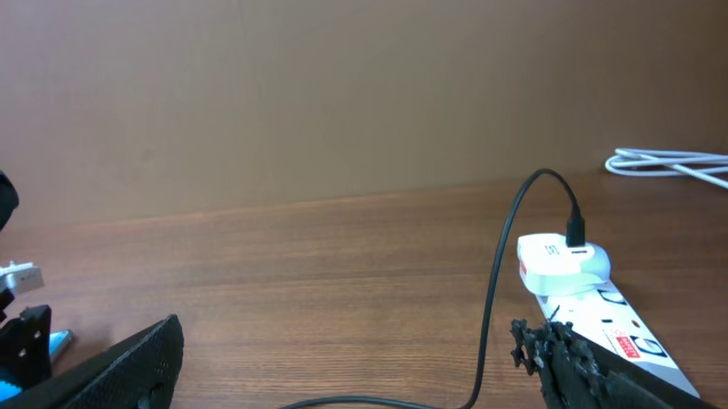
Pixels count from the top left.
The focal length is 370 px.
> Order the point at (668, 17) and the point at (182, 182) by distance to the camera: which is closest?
The point at (668, 17).
